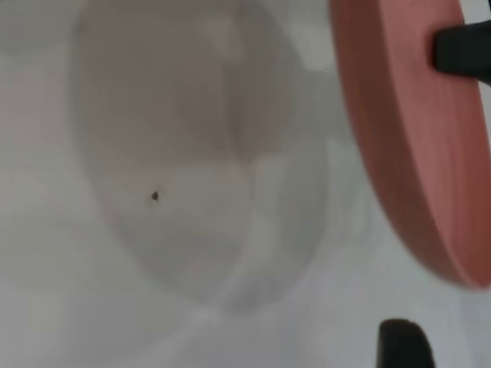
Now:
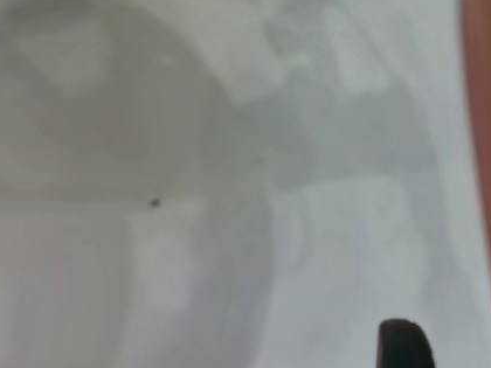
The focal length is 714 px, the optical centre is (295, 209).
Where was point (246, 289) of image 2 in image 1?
[244, 279]
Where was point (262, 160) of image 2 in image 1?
[256, 159]
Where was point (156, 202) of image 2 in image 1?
[152, 200]
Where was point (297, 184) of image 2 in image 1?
[293, 180]
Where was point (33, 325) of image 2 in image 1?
[39, 312]
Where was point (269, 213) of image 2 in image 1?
[265, 208]
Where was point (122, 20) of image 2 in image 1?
[114, 35]
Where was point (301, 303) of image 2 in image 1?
[300, 292]
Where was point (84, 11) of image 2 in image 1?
[78, 29]
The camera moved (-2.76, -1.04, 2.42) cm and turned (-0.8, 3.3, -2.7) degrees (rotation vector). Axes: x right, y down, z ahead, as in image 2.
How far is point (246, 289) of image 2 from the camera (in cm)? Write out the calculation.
Same point in image 1: (244, 279)
Lens distortion: small
With the camera's turn undone = (244, 279) rotated by (0.8, -3.3, 2.7) degrees = (200, 266)
Parallax in x = 200 - 246 = -46 px
Pixels from centre = 200 - 295 = -95 px
Depth = (focal length * move right - pixels from centre * move ahead) / parallax = (714 * (-2.76) - (-95) * 2.42) / (-46) = (-1970.64 - (-229.9)) / (-46) = -1740.74 / (-46) = 37.8 cm
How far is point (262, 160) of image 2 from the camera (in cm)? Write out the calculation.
Same point in image 1: (256, 159)
Lens distortion: small
With the camera's turn undone = (256, 159) rotated by (0.8, -3.3, 2.7) degrees = (217, 146)
Parallax in x = 217 - 262 = -45 px
Pixels from centre = 217 - 295 = -78 px
Depth = (focal length * move right - pixels from centre * move ahead) / parallax = (714 * (-2.76) - (-78) * 2.42) / (-45) = (-1970.64 - (-188.76)) / (-45) = -1781.88 / (-45) = 39.6 cm
